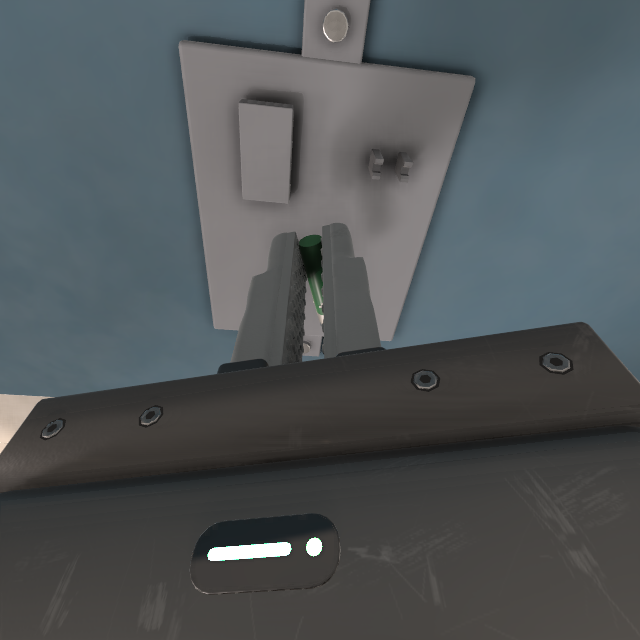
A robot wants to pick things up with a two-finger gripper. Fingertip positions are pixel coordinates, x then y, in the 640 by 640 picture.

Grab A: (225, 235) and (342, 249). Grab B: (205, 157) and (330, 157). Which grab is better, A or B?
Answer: B

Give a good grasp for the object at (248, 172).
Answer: [[216, 146], [316, 158]]

